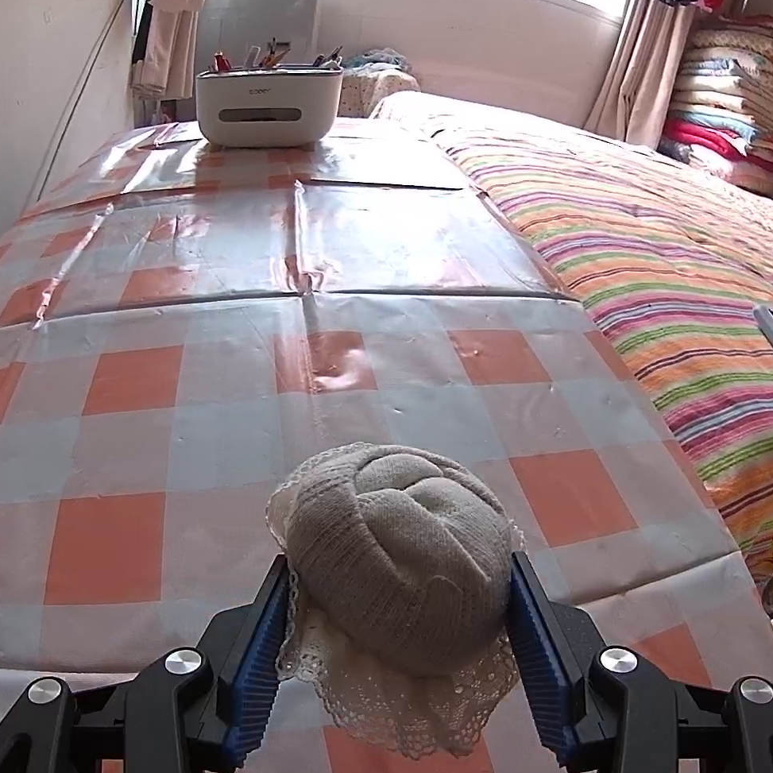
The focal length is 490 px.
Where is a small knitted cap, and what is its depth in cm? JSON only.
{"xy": [397, 545], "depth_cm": 9.5}
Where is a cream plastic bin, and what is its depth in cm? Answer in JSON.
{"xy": [287, 104], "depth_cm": 51.6}
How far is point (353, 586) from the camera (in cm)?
9.6
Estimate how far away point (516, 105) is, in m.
2.15
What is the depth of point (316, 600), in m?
0.10
